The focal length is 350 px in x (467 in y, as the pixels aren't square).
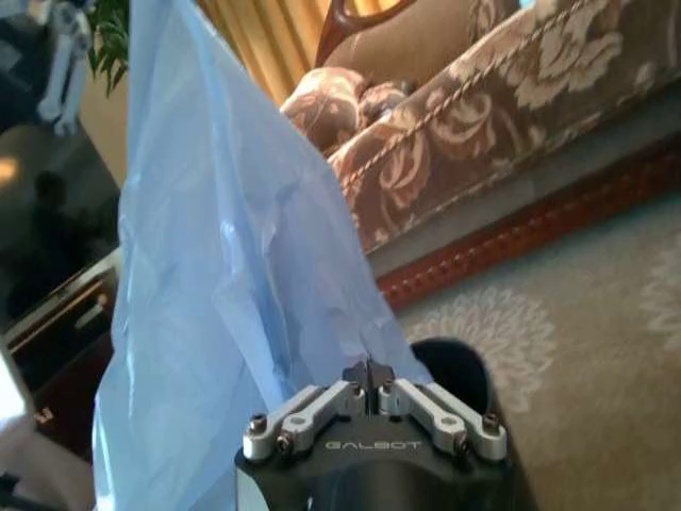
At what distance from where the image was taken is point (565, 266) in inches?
34.41

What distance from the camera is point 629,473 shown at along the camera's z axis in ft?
1.67

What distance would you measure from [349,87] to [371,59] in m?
0.32

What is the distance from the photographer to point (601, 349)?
2.198 ft

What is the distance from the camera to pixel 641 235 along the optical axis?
31.60 inches

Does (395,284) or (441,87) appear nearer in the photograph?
(441,87)

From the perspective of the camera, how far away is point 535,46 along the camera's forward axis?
2.288ft

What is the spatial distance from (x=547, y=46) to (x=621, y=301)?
426 millimetres

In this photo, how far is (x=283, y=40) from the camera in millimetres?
2447

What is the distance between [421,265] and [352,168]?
290mm

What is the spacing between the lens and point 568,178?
2.668 feet

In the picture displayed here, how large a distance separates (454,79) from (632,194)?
1.463 feet

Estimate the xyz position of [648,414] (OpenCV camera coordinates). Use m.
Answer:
(0.486, 0.183, 0.547)

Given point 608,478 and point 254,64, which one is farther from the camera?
point 254,64

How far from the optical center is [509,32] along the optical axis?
74.3cm

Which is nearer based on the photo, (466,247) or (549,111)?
(549,111)

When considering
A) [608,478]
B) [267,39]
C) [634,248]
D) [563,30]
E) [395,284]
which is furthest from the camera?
[267,39]

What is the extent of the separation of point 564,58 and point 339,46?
124.9cm

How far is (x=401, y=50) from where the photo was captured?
156.7 cm

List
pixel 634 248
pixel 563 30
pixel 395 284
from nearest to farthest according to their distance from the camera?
pixel 563 30
pixel 634 248
pixel 395 284

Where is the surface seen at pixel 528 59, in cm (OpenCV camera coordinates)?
(37.9, -31.2, 70.6)

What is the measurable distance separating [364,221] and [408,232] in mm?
131

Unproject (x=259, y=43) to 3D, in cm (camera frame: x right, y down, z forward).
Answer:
(-61.1, -117.8, 247.2)
